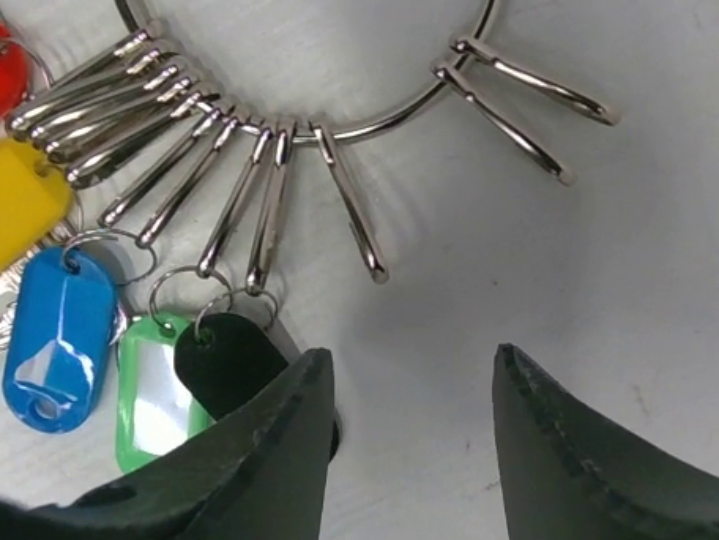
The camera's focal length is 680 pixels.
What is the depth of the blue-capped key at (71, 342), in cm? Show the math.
Actual size ≈ 2.2 cm
Opposite edges: (11, 332), (107, 349)
Size in pixels = √((107 - 11)² + (349 - 332)²) = 97 px
Distance = focal length × actual size / size in pixels = 680 × 2.2 / 97 = 15.4 cm
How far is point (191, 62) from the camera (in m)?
0.147
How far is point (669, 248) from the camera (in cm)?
15.6
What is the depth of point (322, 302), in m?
0.160
